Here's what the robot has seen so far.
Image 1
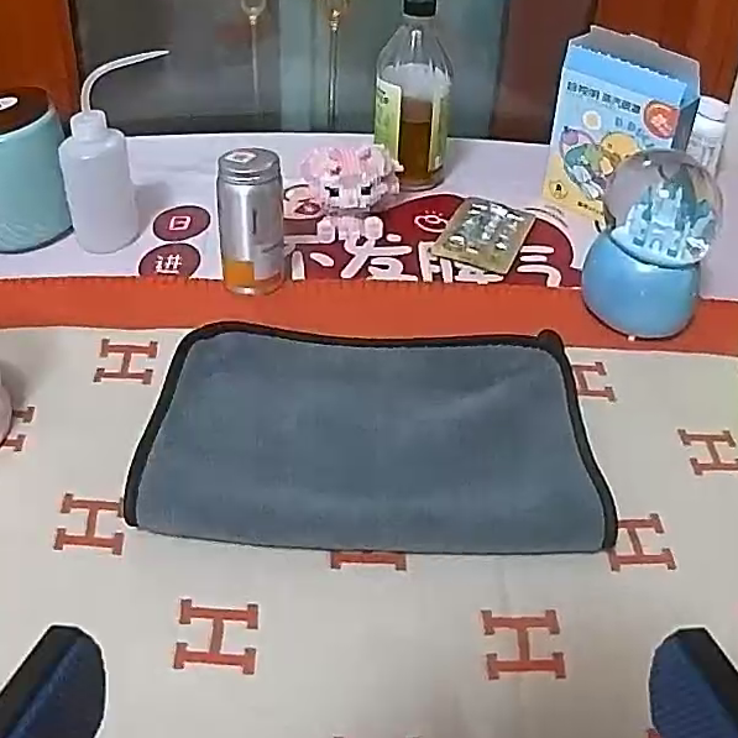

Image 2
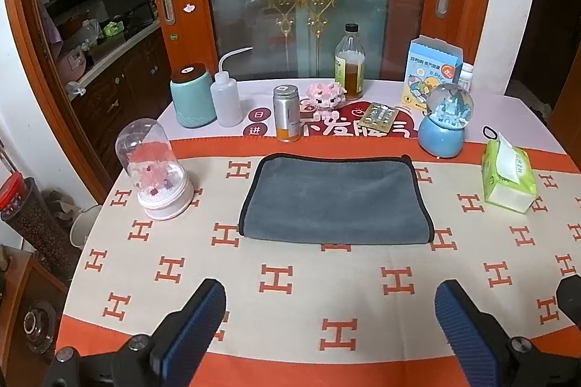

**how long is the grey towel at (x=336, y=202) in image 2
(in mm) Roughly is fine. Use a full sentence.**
The object referred to as the grey towel at (x=336, y=202) in image 2 is roughly 298 mm long.

